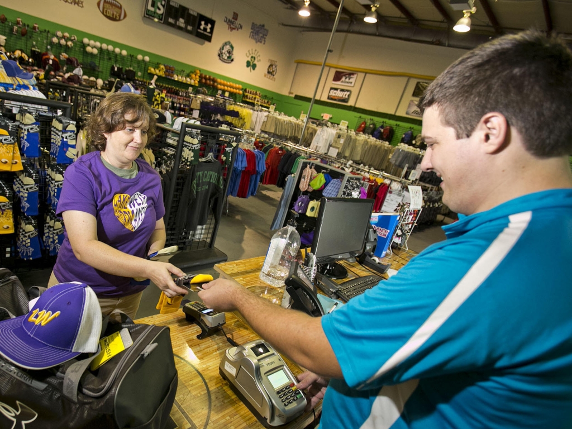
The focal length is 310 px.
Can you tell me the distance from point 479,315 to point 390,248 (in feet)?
8.97

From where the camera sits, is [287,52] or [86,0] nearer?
[86,0]

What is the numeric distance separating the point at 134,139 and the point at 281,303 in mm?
1160

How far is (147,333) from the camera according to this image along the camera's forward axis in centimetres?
93

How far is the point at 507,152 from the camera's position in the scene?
2.01 ft

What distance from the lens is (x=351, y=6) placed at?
34.5 ft

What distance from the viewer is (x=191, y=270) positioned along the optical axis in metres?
3.69

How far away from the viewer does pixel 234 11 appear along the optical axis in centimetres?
1105

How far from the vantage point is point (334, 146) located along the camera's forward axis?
396 inches

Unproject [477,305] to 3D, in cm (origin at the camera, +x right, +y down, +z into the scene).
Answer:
(33, 15, 53)

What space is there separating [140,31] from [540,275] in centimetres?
1123

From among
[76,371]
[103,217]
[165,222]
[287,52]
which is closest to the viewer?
[76,371]

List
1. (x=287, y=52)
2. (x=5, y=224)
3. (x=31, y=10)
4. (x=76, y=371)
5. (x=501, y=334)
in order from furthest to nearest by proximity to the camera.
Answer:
(x=287, y=52) > (x=31, y=10) > (x=5, y=224) > (x=76, y=371) > (x=501, y=334)

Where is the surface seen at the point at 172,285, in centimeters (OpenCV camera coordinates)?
(-46, 28, 124)

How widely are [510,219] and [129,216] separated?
1563 mm

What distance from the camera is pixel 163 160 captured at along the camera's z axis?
349 centimetres

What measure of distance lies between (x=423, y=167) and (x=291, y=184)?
12.8ft

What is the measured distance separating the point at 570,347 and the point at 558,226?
0.21 m

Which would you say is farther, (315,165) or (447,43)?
(447,43)

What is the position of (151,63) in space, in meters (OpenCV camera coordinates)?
(-4.20, -4.69, 9.66)

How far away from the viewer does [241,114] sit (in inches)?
395

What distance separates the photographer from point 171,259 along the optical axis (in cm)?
345

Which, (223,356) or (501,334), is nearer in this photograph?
(501,334)
